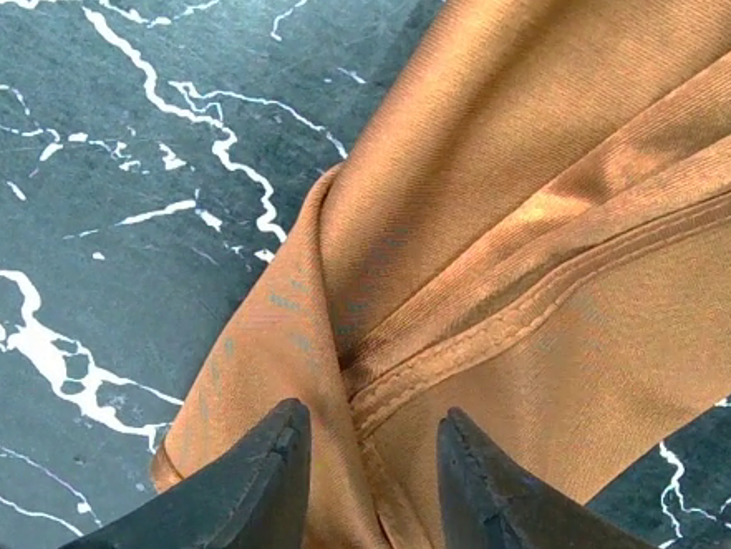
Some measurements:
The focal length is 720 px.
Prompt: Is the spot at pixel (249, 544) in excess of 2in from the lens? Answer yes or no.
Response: Yes

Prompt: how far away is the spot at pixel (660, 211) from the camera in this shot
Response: The depth is 14.1cm.

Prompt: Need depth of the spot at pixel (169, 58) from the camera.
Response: Looks like 15.1cm.

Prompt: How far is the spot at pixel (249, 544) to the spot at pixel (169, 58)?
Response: About 10.5cm apart.

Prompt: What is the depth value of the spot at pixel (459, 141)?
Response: Estimated at 14.4cm.

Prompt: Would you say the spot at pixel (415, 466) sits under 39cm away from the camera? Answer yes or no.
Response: Yes

